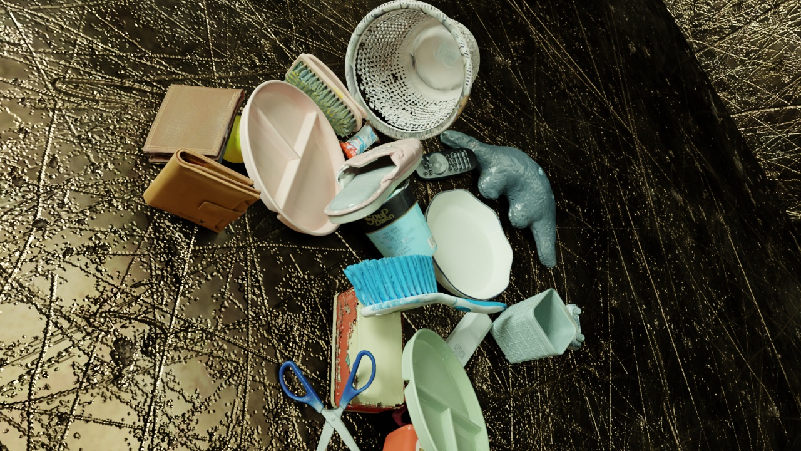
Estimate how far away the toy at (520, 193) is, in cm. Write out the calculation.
Opposite edges: (441, 133), (556, 263)
Real size ≈ 34.7 cm
Size in pixels = √((556 - 441)² + (263 - 133)²) = 174 px
Focal length ≈ 570 px
Depth = focal length × real size / size in pixels = 570 × 34.7 / 174 = 113.7 cm
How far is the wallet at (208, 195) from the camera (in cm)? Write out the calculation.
Opposite edges: (160, 172), (243, 213)
Real size ≈ 11.3 cm
Size in pixels = √((243 - 160)² + (213 - 172)²) = 93 px
Depth = focal length × real size / size in pixels = 570 × 11.3 / 93 = 69.3 cm
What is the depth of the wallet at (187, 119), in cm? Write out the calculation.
Opposite edges: (149, 160), (243, 91)
Real size ≈ 15.3 cm
Size in pixels = √((243 - 149)² + (160 - 91)²) = 117 px
Depth = focal length × real size / size in pixels = 570 × 15.3 / 117 = 74.5 cm
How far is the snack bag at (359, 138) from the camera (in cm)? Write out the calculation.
Opposite edges: (343, 152), (374, 131)
Real size ≈ 6.3 cm
Size in pixels = √((374 - 343)² + (152 - 131)²) = 37 px
Depth = focal length × real size / size in pixels = 570 × 6.3 / 37 = 97.1 cm
